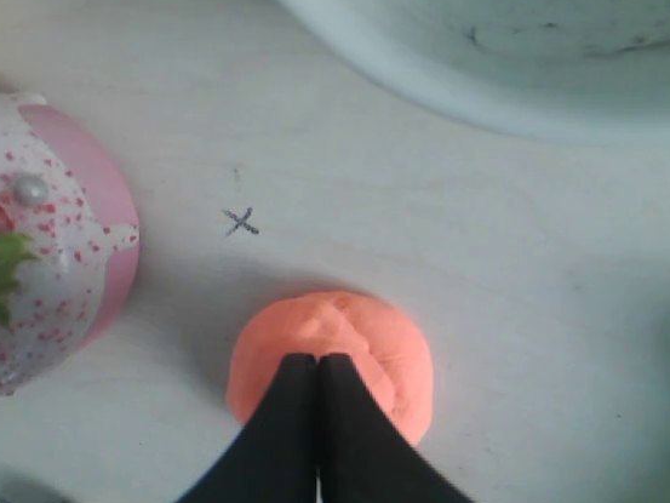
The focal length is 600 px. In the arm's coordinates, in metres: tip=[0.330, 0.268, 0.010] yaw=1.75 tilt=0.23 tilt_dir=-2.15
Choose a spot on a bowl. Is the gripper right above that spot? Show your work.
Bowl: pixel (557, 52)
Going straight down, the gripper lands at: (334, 348)
Gap right in the image ≈ 0.043 m
Gap up in the image ≈ 0.068 m
Image right, in the arm's axes = (cos(yaw), sin(yaw)) = (cos(1.75), sin(1.75)) = (-0.178, 0.984)
Image up, in the arm's axes = (-sin(yaw), cos(yaw)) = (-0.984, -0.178)
Move = gap right × image right + gap up × image up = 0.043 × (-0.178, 0.984) + 0.068 × (-0.984, -0.178) = (-0.075, 0.030) m
New position = tip + move = (0.330, 0.268) + (-0.075, 0.030) = (0.255, 0.298) m
Length of the move = √((-0.075)² + 0.030²) = 0.081 m
Lined up (within 0.02 m)? 0.081 ≥ 0.02, so no
